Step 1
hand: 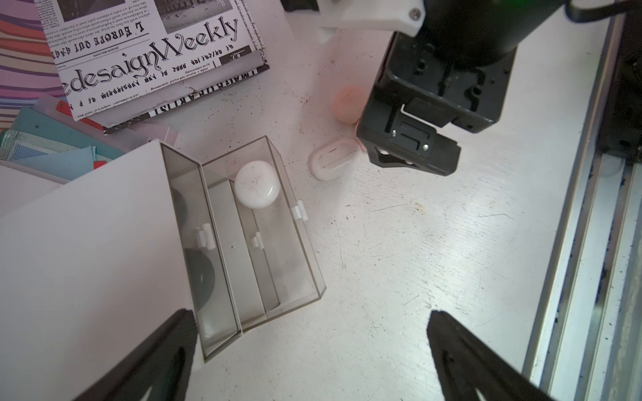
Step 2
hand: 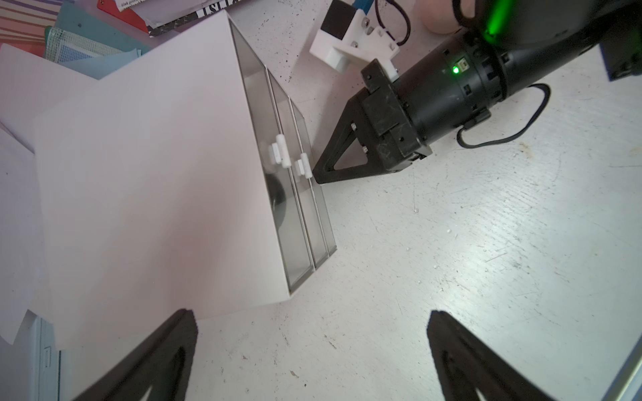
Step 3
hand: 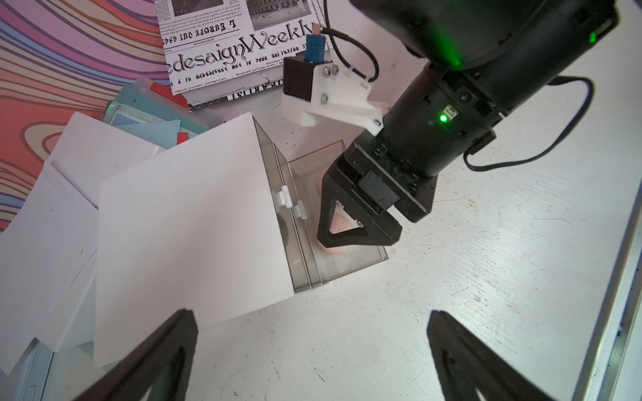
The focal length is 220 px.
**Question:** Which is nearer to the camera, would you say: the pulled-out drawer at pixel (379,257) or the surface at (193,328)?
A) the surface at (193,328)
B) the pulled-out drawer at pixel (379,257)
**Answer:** A) the surface at (193,328)

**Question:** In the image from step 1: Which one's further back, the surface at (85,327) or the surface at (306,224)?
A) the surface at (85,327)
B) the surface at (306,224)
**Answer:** B) the surface at (306,224)

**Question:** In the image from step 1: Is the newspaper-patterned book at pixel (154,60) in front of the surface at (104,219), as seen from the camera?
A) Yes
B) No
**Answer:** B) No

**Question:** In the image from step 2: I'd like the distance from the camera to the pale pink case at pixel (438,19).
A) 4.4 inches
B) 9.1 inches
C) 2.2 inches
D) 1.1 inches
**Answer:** B) 9.1 inches

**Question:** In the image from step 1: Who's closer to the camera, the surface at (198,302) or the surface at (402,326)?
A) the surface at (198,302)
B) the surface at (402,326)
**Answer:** A) the surface at (198,302)

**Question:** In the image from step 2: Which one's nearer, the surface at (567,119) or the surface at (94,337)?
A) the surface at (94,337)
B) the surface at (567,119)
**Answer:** A) the surface at (94,337)

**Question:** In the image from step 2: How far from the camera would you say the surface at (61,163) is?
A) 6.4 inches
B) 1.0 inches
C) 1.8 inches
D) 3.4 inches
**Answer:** A) 6.4 inches

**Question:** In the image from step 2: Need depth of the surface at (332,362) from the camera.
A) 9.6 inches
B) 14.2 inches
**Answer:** A) 9.6 inches

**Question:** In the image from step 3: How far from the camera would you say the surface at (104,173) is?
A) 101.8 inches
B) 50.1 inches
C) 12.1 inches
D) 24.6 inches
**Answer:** C) 12.1 inches

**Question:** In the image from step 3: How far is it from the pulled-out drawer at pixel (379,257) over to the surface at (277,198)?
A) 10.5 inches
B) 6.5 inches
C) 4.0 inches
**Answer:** B) 6.5 inches

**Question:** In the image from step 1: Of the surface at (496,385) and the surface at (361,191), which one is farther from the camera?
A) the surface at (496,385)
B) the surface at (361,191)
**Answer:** B) the surface at (361,191)

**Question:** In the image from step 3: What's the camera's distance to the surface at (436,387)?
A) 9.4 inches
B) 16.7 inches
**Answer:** A) 9.4 inches

